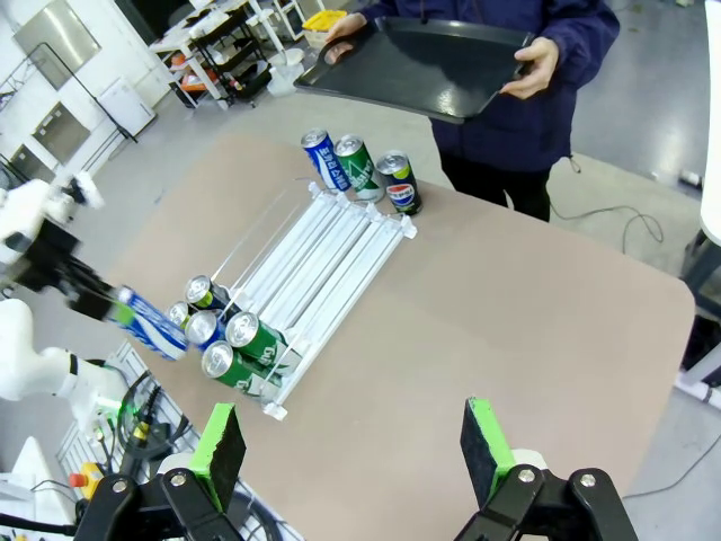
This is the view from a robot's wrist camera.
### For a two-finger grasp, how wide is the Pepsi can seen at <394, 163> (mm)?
47 millimetres

